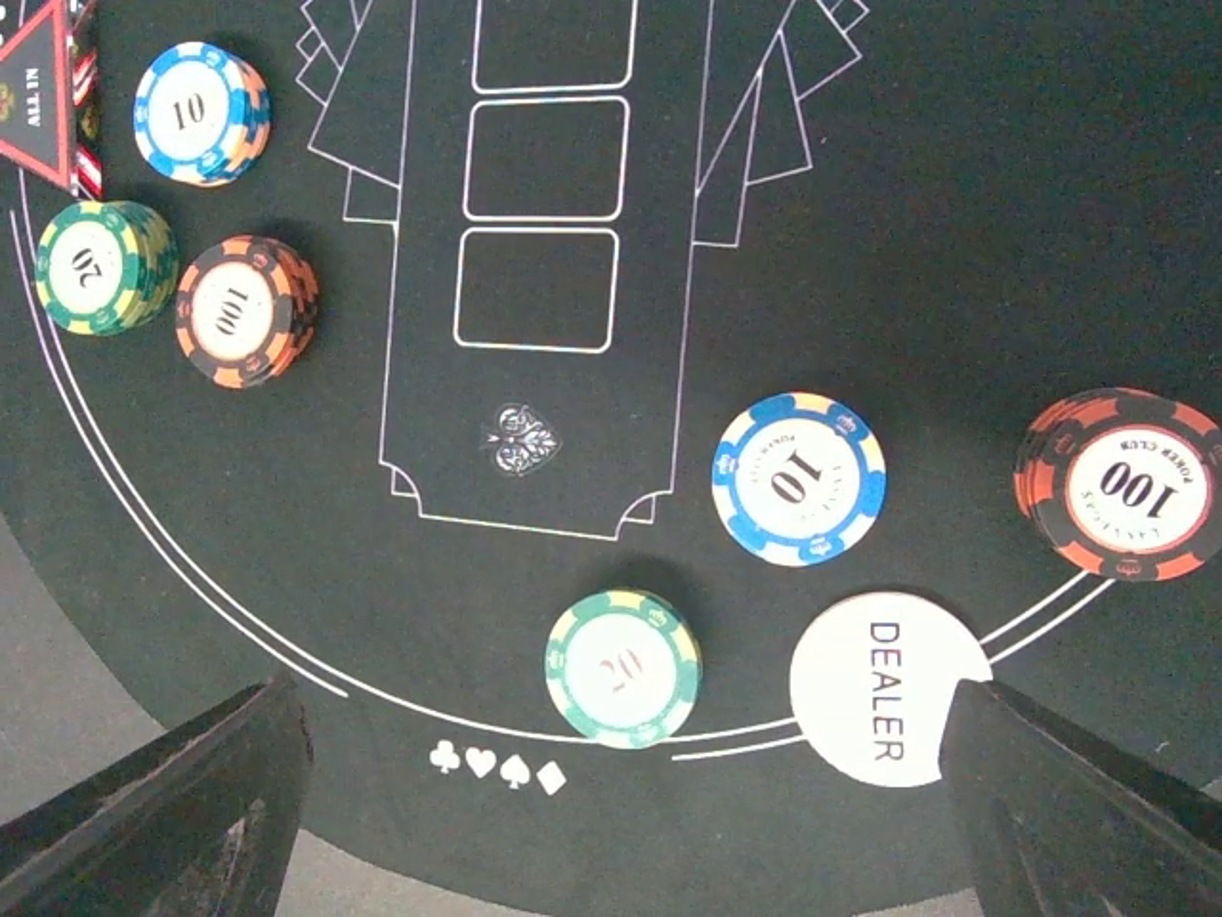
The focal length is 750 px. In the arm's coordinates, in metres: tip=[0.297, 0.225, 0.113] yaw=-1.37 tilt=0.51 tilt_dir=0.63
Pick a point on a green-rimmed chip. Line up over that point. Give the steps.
Green-rimmed chip: pixel (621, 663)
Going straight down, the gripper lands at: (711, 590)
Offset right in the image ≈ -0.021 m
Offset up in the image ≈ -0.016 m
Image right, in the arm's axes = (cos(yaw), sin(yaw)) = (cos(-1.37), sin(-1.37)) = (0.199, -0.980)
Image up, in the arm's axes = (-sin(yaw), cos(yaw)) = (0.980, 0.199)
Move = offset right · image right + offset up · image up = -0.021 · (0.199, -0.980) + (-0.016) · (0.980, 0.199) = (-0.020, 0.017) m
New position = tip + move = (0.297, 0.225) + (-0.020, 0.017) = (0.277, 0.242) m
Distance to move = √((-0.020)² + 0.017²) = 0.026 m
Lined up before moving (within 0.02 m)? 0.026 ≥ 0.02, so no
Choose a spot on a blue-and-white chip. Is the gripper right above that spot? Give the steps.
Blue-and-white chip: pixel (799, 469)
Going straight down, the gripper lands at: (711, 590)
Offset right in the image ≈ 0.022 m
Offset up in the image ≈ 0.032 m
Image right, in the arm's axes = (cos(yaw), sin(yaw)) = (cos(-1.37), sin(-1.37)) = (0.199, -0.980)
Image up, in the arm's axes = (-sin(yaw), cos(yaw)) = (0.980, 0.199)
Move = offset right · image right + offset up · image up = 0.022 · (0.199, -0.980) + 0.032 · (0.980, 0.199) = (0.036, -0.015) m
New position = tip + move = (0.297, 0.225) + (0.036, -0.015) = (0.333, 0.210) m
Distance to move = √(0.036² + (-0.015)²) = 0.039 m
Lined up (within 0.02 m)? 0.039 ≥ 0.02, so no
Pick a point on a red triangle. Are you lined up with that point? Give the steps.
Red triangle: pixel (58, 172)
Going straight down, the gripper lands at: (711, 590)
Offset right in the image ≈ -0.203 m
Offset up in the image ≈ 0.127 m
Image right, in the arm's axes = (cos(yaw), sin(yaw)) = (cos(-1.37), sin(-1.37)) = (0.199, -0.980)
Image up, in the arm's axes = (-sin(yaw), cos(yaw)) = (0.980, 0.199)
Move = offset right · image right + offset up · image up = -0.203 · (0.199, -0.980) + 0.127 · (0.980, 0.199) = (0.084, 0.224) m
New position = tip + move = (0.297, 0.225) + (0.084, 0.224) = (0.381, 0.449) m
Distance to move = √(0.084² + 0.224²) = 0.239 m
Lined up (within 0.02 m)? 0.239 ≥ 0.02, so no
